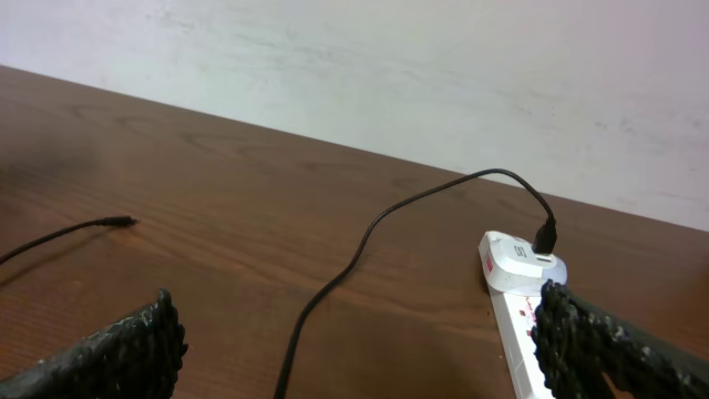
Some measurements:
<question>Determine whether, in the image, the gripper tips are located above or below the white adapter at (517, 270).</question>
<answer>Below</answer>
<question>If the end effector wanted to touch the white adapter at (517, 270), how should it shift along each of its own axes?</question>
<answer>Right: 14.7 centimeters; down: 12.0 centimeters; forward: 19.2 centimeters</answer>
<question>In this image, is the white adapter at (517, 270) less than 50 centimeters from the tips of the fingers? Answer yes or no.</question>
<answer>Yes</answer>
